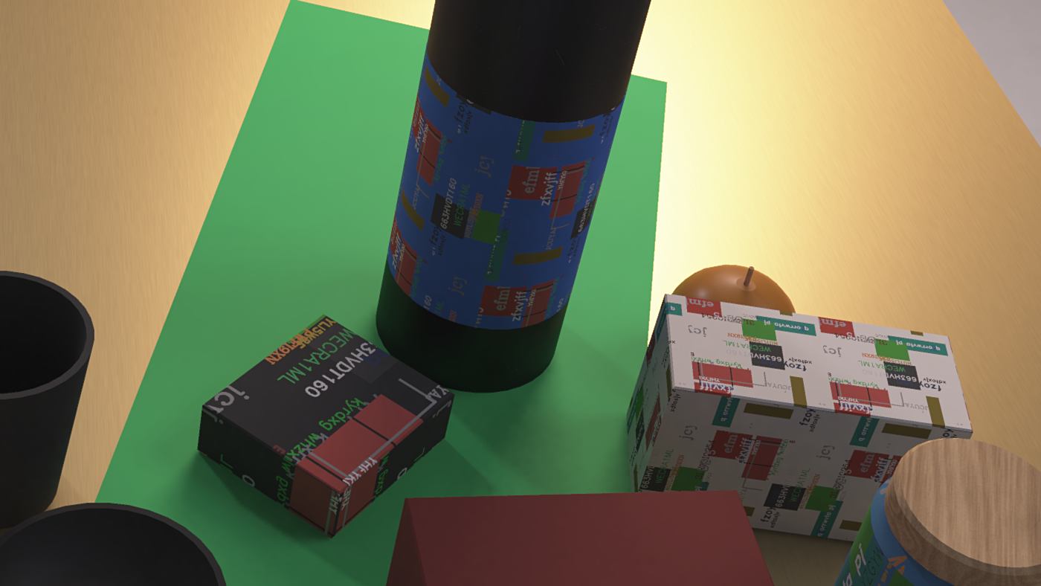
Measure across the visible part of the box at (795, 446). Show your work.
Real span ≈ 9.7 cm
Opposite edges: (783, 531), (815, 316)
Span in the image = √((815 - 783)² + (531 - 316)²) = 217 px
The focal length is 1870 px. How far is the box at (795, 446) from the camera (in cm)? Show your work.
Depth = focal length × real span / span in the image = 1870 × 9.7 / 217 = 83.6 cm
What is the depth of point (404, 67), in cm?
106.0
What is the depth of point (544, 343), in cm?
86.7
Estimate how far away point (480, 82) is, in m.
0.763
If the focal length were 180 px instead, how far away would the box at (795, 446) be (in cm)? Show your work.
Depth = focal length × real span / span in the image = 180 × 9.7 / 217 = 8.0 cm
